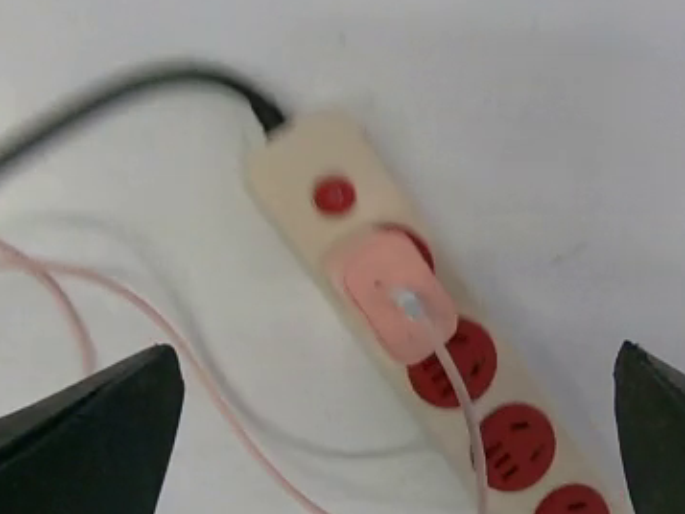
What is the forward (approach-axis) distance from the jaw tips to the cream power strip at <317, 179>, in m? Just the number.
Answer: 0.125
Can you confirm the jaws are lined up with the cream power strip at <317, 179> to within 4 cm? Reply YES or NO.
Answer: NO
